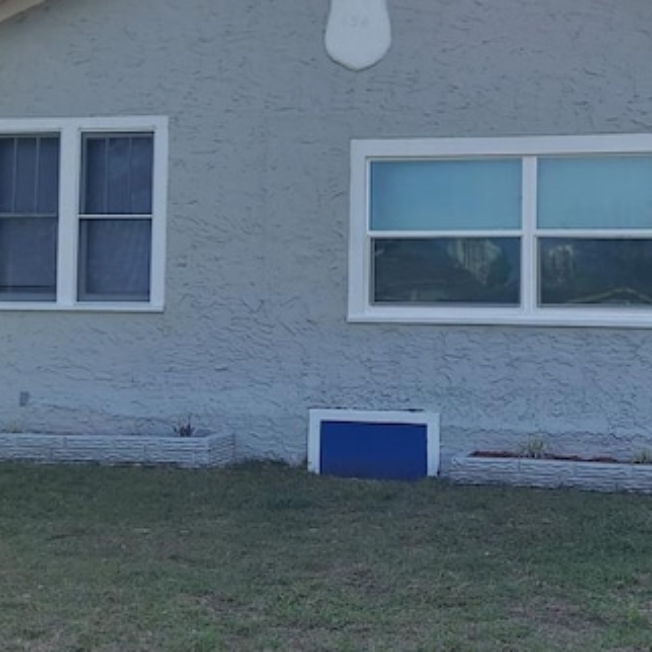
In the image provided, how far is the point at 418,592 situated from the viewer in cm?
598

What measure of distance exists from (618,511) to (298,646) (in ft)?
10.7

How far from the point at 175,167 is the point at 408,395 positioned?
2.89m

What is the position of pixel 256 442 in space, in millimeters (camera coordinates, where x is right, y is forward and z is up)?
(-590, 9795, -994)

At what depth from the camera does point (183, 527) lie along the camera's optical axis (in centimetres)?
760

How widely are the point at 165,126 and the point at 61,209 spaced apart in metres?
1.24

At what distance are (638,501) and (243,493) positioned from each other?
2.93 m

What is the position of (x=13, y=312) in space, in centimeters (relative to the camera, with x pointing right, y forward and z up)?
(-283, 1047, 13)

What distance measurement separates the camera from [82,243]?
1034 cm

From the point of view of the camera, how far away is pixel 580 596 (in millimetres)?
5831

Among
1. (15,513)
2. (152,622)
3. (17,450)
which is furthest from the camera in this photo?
(17,450)

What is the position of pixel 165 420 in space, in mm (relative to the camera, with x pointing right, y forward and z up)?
(-1396, 10018, -814)

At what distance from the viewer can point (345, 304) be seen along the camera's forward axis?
31.0 feet

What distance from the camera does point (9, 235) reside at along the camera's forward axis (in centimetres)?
1062

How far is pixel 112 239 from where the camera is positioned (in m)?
10.3

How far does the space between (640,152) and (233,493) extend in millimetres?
4134

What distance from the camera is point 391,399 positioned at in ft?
30.7

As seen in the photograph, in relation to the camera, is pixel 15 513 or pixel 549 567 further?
pixel 15 513

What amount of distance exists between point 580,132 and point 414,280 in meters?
1.85

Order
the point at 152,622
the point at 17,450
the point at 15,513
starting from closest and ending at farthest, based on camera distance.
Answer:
the point at 152,622 → the point at 15,513 → the point at 17,450

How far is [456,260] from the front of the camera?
9276mm

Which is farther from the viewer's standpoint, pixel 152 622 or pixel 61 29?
pixel 61 29
